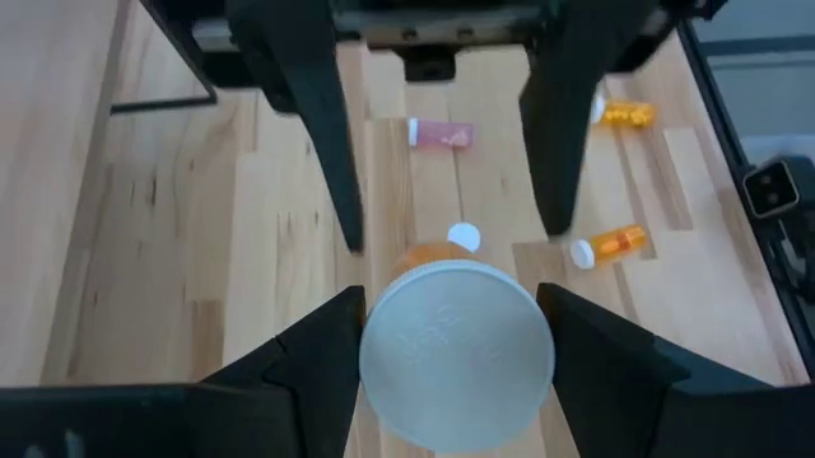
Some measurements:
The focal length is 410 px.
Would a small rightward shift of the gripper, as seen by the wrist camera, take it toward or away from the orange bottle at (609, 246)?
toward
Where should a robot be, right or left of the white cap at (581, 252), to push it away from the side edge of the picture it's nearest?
right
